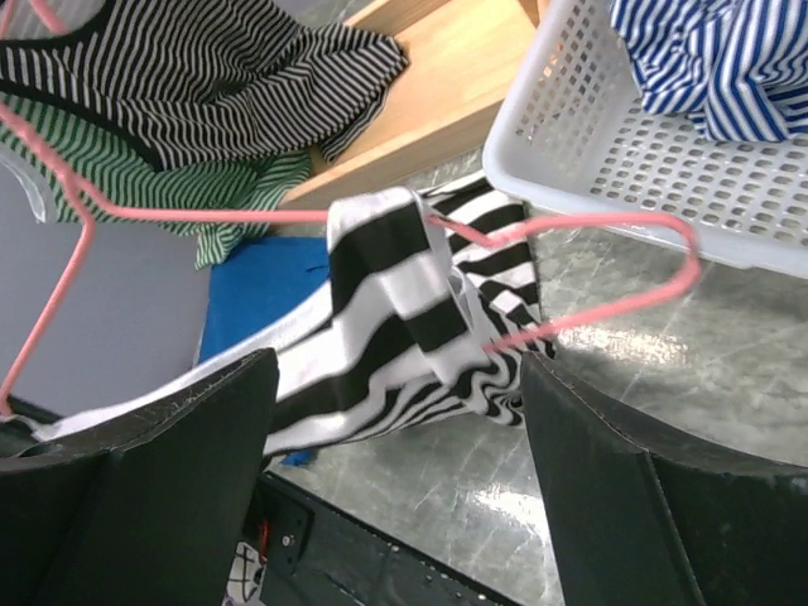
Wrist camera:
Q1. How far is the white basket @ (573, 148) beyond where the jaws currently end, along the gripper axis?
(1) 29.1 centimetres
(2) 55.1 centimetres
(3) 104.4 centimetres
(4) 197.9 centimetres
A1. 1

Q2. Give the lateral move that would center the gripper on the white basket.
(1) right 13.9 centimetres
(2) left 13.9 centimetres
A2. 1

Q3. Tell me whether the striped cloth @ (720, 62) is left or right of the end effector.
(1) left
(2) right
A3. 2

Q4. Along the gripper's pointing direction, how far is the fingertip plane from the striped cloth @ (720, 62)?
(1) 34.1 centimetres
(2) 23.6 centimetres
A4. 2

